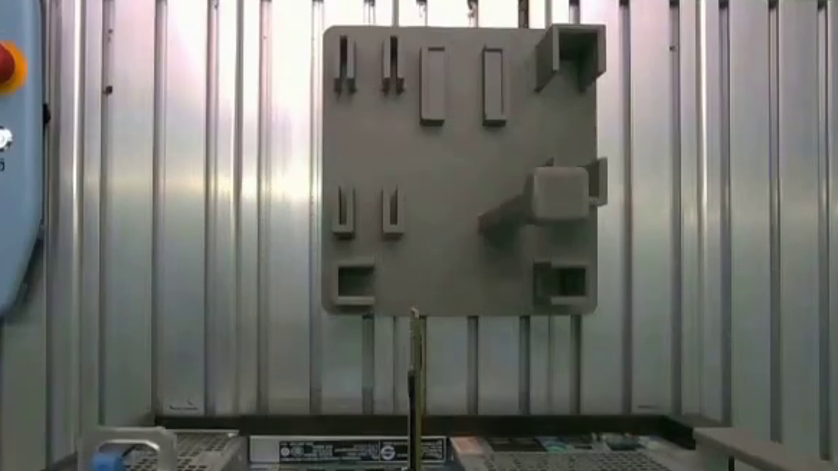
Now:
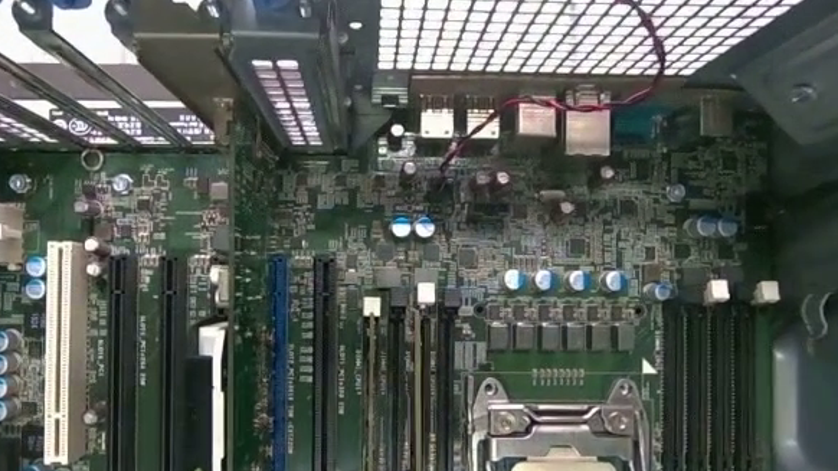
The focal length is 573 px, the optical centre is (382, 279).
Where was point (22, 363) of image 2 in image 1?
out of view
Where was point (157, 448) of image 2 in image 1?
out of view
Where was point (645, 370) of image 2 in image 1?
out of view
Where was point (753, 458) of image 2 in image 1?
out of view
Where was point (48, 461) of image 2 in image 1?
out of view
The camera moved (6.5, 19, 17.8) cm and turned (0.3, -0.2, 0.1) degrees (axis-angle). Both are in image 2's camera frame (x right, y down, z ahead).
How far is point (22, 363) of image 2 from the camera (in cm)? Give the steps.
In image 1: out of view, so can't triangulate
Estimated depth ~ 22.8 cm
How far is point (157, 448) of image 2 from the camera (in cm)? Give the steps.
In image 1: out of view, so can't triangulate
Estimated depth ~ 23.1 cm
